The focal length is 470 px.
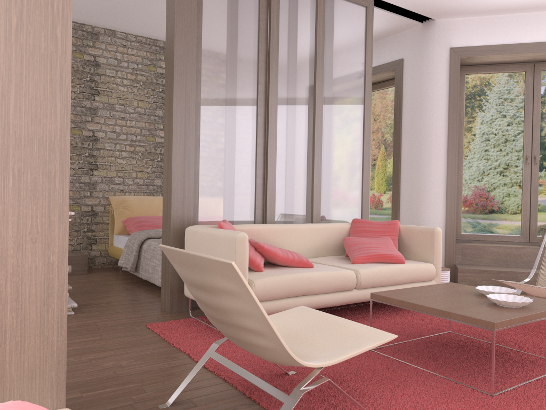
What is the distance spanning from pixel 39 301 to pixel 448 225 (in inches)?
217

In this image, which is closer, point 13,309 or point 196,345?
point 13,309

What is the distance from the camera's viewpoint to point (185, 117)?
401 cm

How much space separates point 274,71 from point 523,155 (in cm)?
346

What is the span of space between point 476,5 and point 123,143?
15.6 feet

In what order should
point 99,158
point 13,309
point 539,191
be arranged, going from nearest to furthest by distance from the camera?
point 13,309
point 539,191
point 99,158

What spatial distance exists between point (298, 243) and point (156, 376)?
2.12 meters

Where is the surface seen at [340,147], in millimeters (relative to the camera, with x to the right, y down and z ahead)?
(719, -611, 5037)

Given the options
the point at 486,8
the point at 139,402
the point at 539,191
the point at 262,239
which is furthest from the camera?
the point at 539,191

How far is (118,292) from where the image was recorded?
15.7ft

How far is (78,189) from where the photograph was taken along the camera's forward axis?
6234mm

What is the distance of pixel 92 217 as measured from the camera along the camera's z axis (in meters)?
6.34

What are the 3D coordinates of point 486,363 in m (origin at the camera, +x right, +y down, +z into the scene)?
(1.29, 0.96, 2.85)

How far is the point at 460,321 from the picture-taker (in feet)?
8.29

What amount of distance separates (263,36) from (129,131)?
286 centimetres

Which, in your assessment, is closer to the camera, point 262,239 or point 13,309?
point 13,309

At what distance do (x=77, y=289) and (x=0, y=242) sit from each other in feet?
14.3

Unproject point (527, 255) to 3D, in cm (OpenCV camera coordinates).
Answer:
(301, 60, 559)

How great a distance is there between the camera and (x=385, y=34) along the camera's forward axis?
6.39 m

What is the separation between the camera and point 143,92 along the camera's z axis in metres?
6.70

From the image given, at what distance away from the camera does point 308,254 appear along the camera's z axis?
4.50m

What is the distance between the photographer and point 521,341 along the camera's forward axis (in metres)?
3.33

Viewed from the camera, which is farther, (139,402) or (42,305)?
(139,402)
